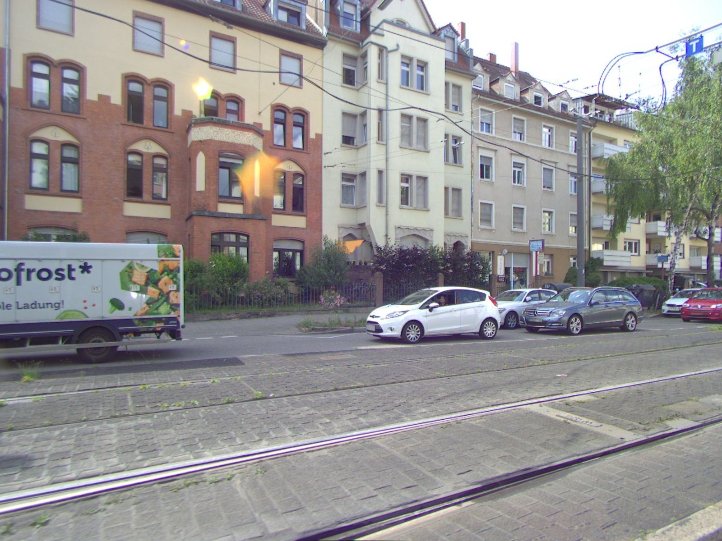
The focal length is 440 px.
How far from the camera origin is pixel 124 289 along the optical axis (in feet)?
28.5

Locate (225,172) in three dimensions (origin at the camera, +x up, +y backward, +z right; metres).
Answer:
(5.61, -26.54, -8.08)

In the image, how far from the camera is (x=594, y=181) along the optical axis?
37000 millimetres

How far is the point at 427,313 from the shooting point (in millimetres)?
11711

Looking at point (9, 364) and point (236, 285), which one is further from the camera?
point (236, 285)

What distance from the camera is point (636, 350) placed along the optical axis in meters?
9.24

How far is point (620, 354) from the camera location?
29.1 feet

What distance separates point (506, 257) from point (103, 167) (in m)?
26.2

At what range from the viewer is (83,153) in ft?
64.5

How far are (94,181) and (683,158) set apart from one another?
27.9m

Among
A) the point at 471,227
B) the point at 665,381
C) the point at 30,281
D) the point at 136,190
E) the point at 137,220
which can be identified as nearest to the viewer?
the point at 665,381

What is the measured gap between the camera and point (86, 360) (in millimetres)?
8354

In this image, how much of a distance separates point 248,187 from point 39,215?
885 centimetres

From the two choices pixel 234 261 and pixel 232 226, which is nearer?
pixel 234 261

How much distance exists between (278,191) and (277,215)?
18.5 feet

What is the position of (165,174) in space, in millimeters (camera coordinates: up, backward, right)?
(4480, -21463, -9474)

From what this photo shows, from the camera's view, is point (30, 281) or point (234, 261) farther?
point (234, 261)

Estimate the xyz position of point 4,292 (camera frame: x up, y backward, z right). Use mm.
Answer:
(-386, -7876, -6370)

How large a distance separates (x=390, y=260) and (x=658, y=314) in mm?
12166

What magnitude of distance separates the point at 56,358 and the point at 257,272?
1261 cm

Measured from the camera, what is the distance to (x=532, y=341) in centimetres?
1042

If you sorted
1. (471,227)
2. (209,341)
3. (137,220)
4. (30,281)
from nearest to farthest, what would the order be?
(30,281) < (209,341) < (137,220) < (471,227)

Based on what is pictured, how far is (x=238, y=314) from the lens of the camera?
673 inches
